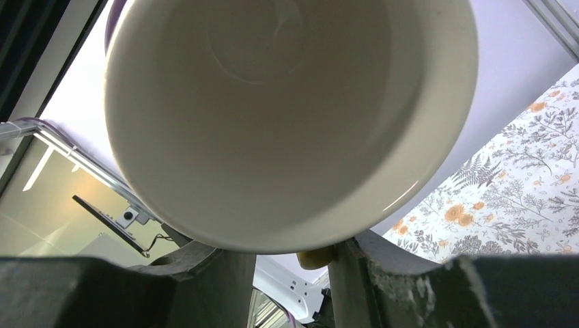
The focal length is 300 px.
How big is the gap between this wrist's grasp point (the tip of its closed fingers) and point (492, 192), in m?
0.606

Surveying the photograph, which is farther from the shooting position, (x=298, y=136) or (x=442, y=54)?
(x=298, y=136)

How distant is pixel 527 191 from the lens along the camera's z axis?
20.86 inches

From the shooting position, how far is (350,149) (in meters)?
0.096

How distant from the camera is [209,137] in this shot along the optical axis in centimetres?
9.3

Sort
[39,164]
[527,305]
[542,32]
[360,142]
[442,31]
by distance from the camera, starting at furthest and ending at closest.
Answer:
1. [39,164]
2. [542,32]
3. [360,142]
4. [442,31]
5. [527,305]

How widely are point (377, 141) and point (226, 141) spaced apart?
4.8 cm

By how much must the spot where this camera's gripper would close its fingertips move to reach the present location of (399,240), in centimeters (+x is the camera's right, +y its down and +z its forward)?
(26.8, 16.3, 58.3)

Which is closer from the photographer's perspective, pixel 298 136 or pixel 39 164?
pixel 298 136

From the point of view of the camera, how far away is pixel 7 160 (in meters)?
2.315

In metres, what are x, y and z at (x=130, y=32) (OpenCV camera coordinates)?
(-0.036, -0.030, 0.065)

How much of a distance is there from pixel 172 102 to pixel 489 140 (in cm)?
86.8

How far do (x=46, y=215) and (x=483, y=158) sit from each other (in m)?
3.082

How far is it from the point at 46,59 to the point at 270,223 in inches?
109.71

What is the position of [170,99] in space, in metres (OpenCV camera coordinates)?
(-0.035, -0.019, 0.083)

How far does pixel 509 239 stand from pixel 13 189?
3.265 metres

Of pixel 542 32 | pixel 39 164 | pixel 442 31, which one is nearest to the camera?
pixel 442 31

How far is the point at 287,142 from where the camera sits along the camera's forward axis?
0.331 ft

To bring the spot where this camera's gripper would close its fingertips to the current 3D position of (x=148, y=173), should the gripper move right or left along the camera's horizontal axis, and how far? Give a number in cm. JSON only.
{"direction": "left", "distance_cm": 3.7}

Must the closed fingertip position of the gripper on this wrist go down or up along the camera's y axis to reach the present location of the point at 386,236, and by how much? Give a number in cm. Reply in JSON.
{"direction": "down", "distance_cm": 16.8}

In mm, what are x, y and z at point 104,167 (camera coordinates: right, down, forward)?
(-539, -1, 839)

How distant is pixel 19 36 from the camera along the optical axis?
1.958m

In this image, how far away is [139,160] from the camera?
0.076 meters

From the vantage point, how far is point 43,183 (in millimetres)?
2372

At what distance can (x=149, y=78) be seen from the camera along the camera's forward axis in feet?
0.248

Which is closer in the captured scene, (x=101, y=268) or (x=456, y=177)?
(x=101, y=268)

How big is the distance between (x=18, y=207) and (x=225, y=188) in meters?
3.272
